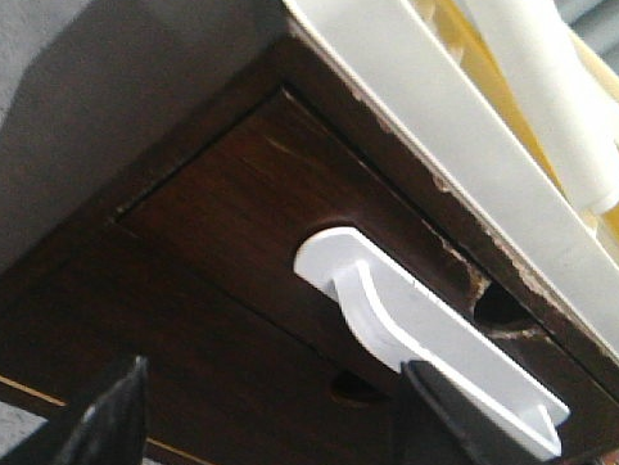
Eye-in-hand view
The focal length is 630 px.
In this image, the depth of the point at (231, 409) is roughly 12 in.
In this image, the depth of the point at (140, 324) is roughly 10 in.
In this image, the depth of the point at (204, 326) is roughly 10 in.
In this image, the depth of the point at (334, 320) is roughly 11 in.
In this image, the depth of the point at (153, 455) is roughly 13 in.
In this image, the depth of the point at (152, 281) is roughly 9 in.
